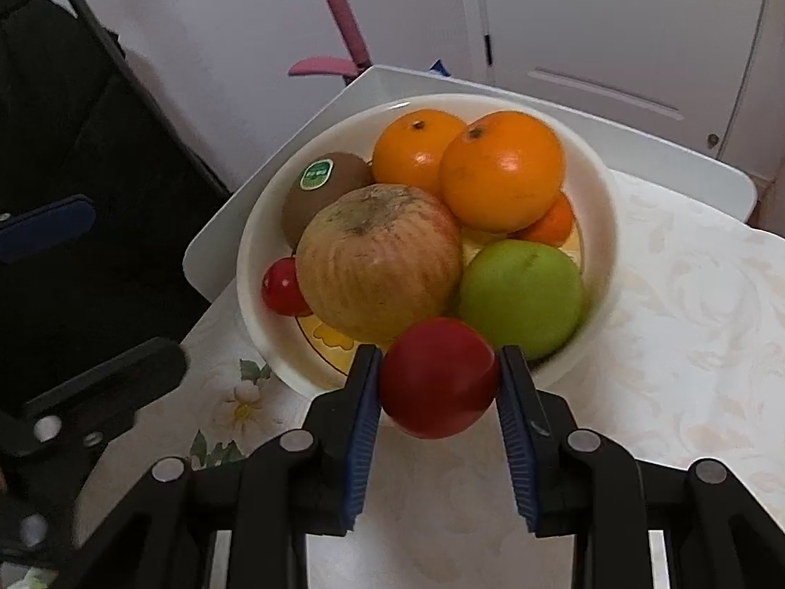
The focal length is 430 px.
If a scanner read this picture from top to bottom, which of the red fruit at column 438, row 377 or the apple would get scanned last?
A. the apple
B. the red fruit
B.
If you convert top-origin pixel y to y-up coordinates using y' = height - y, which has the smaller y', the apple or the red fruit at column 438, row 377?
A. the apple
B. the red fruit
B.
